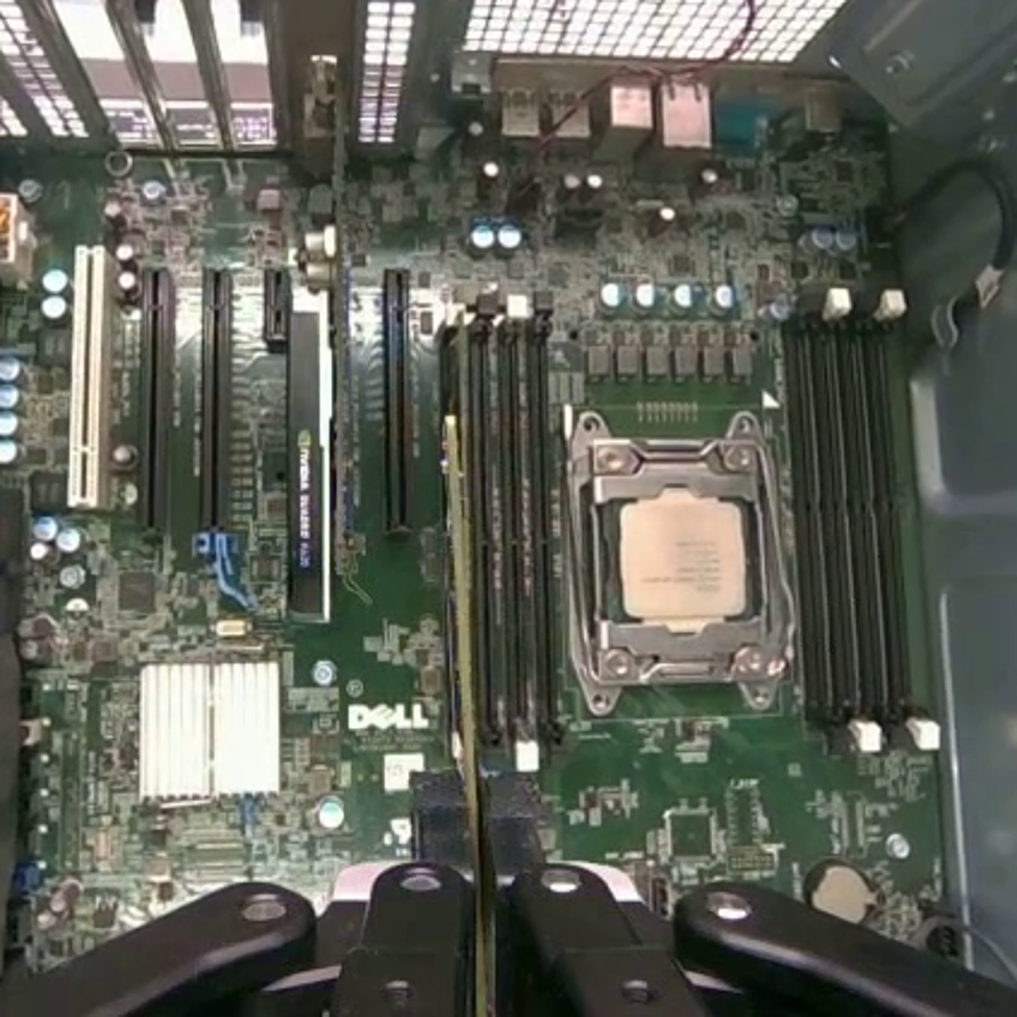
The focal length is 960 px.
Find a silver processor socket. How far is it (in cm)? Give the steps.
Location: (686, 561)
Endpoints: (675, 440), (682, 683)
Span in pixels = sqrt((682 - 675)**2 + (683 - 440)**2) = 243 px
True span ~ 8.3 cm
Distance = focal length * true span / span in pixels = 960 * 8.3 / 243 = 32.8 cm
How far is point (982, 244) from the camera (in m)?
0.308
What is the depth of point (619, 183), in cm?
34.5
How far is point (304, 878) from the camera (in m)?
0.307
